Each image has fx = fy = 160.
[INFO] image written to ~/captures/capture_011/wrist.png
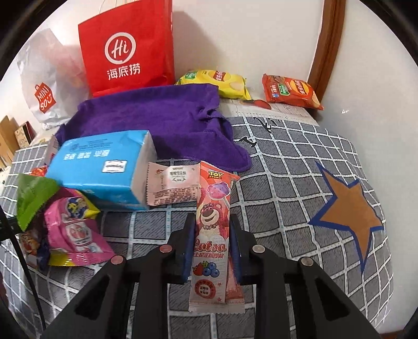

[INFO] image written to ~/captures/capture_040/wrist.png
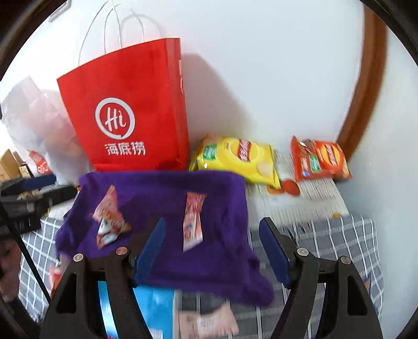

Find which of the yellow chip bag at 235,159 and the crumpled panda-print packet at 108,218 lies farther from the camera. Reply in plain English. The yellow chip bag lies farther out.
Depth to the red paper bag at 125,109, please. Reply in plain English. Depth: 8.5 inches.
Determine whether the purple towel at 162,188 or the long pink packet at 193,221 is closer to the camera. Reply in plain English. the long pink packet
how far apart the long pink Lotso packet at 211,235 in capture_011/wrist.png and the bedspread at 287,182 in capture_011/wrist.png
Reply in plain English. Around 5.9 inches.
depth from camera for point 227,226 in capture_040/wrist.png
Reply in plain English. About 9.6 inches.
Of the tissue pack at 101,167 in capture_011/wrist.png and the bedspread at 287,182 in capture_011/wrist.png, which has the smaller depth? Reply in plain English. I'd say the tissue pack.
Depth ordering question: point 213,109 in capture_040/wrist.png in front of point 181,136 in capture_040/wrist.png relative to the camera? no
